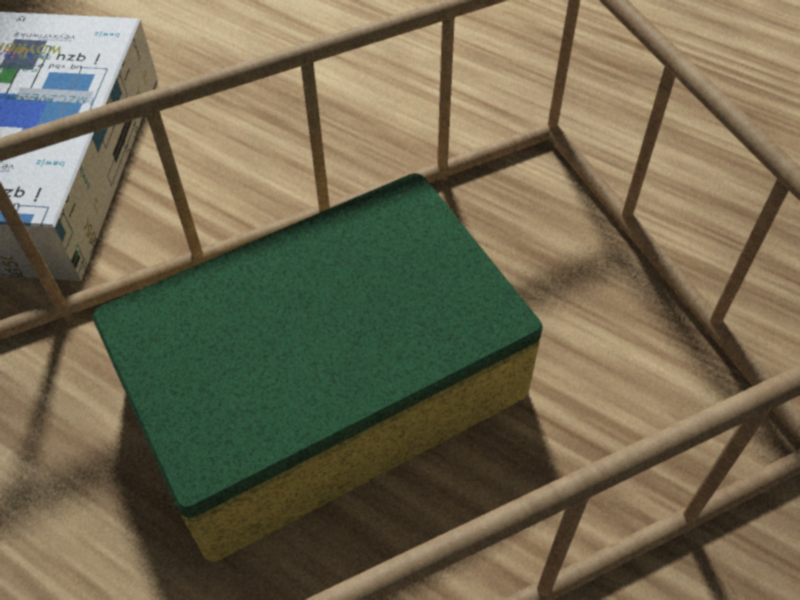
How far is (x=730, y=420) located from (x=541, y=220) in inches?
5.77

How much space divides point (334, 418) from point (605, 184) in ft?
0.488

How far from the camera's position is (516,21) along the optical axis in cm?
39.1

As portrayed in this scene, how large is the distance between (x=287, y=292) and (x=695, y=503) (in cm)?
12.8

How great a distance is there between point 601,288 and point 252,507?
142mm

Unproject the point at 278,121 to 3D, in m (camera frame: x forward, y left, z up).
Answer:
(0.356, 0.049, 0.072)

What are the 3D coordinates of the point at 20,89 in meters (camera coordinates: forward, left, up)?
(0.324, 0.138, 0.077)

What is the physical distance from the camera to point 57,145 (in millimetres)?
307

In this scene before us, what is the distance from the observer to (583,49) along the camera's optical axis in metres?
0.380

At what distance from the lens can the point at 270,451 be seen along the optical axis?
9.01 inches

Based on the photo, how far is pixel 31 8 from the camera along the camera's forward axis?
1.314 ft

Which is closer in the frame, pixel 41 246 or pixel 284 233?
pixel 284 233

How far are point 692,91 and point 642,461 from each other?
12.1cm

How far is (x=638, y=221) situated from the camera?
315 mm

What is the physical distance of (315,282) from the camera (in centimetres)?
26.0

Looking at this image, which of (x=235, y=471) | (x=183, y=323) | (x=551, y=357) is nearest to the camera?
(x=235, y=471)

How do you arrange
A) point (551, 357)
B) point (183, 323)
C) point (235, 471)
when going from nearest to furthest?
point (235, 471), point (183, 323), point (551, 357)

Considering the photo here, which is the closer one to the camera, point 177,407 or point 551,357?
point 177,407

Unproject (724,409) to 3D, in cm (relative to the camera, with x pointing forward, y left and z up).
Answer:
(19.0, -6.9, -2.3)

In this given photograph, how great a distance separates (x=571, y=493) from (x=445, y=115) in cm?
16.7

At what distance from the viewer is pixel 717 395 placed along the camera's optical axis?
0.923 ft

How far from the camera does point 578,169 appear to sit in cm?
33.2

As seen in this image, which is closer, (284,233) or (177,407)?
(177,407)
